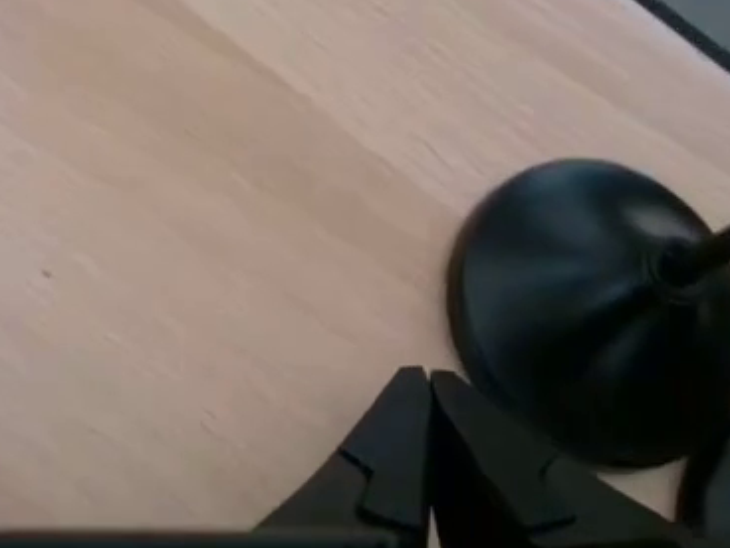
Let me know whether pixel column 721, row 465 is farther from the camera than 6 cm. Yes
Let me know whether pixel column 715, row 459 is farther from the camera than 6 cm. Yes
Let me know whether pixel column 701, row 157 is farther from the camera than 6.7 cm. Yes
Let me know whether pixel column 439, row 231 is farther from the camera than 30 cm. No
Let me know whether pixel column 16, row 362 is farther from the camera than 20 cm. No
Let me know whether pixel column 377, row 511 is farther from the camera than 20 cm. No
